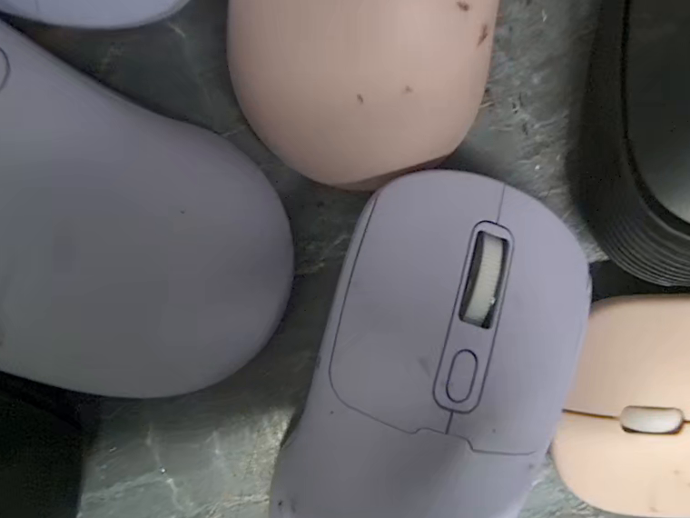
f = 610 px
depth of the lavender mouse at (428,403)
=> About 0.13 m
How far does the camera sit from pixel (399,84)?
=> About 0.12 m
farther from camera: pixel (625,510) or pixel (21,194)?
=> Pixel (625,510)
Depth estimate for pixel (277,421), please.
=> About 0.17 m
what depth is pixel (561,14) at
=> About 0.15 m
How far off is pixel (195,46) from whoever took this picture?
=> About 0.15 m
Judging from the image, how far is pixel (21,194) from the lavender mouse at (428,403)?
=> About 0.08 m
